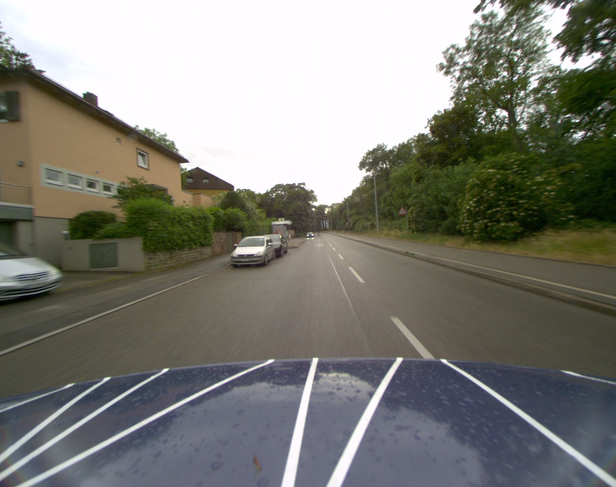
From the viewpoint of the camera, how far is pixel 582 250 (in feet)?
25.9

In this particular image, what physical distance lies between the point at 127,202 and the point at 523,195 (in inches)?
790

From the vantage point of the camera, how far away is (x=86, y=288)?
28.0 feet

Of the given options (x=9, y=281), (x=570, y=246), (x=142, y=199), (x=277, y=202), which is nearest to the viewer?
(x=9, y=281)

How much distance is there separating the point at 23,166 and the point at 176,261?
24.0 feet

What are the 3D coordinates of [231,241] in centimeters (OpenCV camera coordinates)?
(-688, -20, 2283)

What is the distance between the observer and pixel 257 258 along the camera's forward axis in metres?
11.5

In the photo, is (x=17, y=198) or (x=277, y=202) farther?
(x=277, y=202)

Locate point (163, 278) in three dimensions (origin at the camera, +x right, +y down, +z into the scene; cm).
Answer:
(-565, 134, 1010)

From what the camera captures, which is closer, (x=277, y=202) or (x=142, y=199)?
(x=142, y=199)

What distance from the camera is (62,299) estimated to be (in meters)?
7.03

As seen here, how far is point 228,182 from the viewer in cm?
4343

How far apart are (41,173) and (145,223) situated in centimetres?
547

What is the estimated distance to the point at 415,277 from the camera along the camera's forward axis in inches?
328

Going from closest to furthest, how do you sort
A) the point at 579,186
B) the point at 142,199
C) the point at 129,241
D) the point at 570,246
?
1. the point at 570,246
2. the point at 129,241
3. the point at 142,199
4. the point at 579,186

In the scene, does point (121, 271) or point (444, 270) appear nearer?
point (444, 270)

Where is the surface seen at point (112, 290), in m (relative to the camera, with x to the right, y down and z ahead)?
(-6.03, 1.44, 8.00)

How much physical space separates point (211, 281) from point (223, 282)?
0.64 m

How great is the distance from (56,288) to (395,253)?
14.7m

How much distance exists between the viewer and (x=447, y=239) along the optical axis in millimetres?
16499

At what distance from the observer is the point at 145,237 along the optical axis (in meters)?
11.1

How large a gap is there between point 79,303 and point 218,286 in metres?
3.34

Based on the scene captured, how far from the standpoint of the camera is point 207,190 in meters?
42.2
